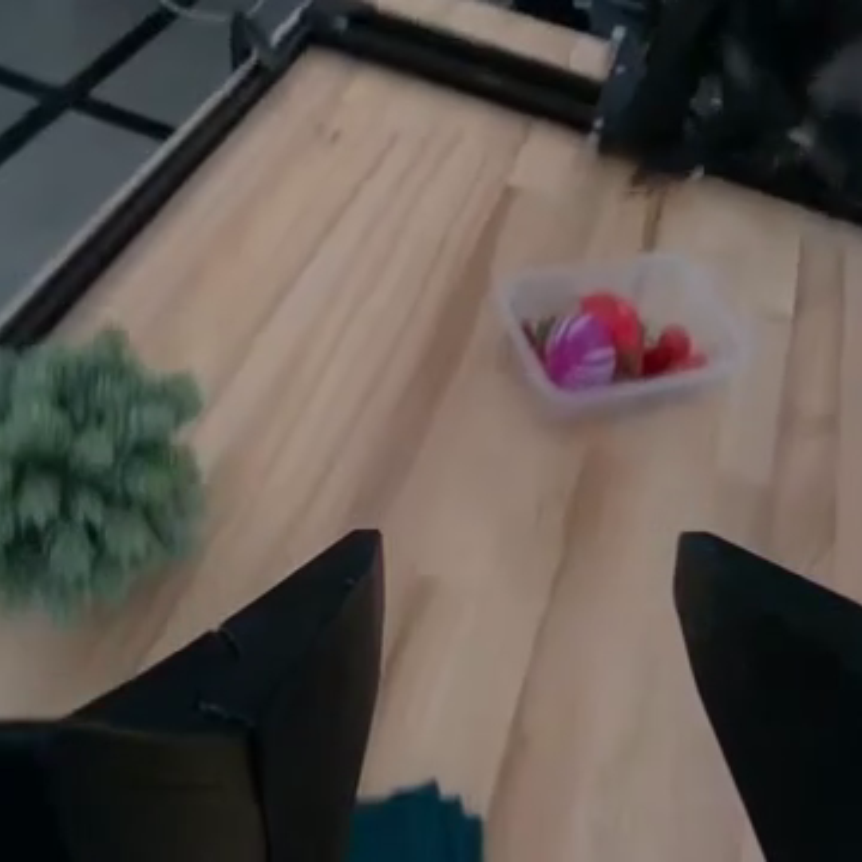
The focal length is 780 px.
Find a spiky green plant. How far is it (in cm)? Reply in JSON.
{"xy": [37, 487], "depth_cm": 34.9}
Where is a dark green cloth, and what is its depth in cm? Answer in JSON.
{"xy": [415, 827], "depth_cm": 39.0}
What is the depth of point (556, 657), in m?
0.471
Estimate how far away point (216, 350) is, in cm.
56.1
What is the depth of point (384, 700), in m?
0.440
